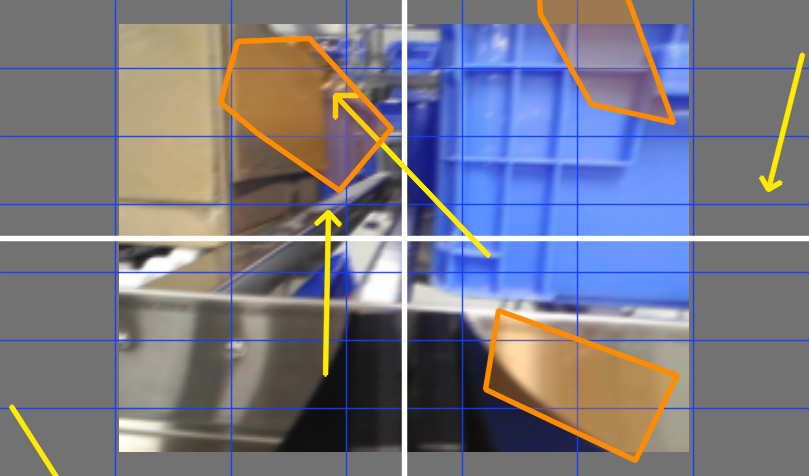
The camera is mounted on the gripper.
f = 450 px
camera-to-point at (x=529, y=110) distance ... 253 millimetres
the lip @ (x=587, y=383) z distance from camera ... 212 millimetres
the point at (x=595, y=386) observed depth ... 212 millimetres
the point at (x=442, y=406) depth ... 81 millimetres
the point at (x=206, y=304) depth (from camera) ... 218 millimetres
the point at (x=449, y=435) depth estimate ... 74 millimetres
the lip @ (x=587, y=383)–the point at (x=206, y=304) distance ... 183 millimetres
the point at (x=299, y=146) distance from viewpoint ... 548 millimetres
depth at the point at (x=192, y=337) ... 218 millimetres
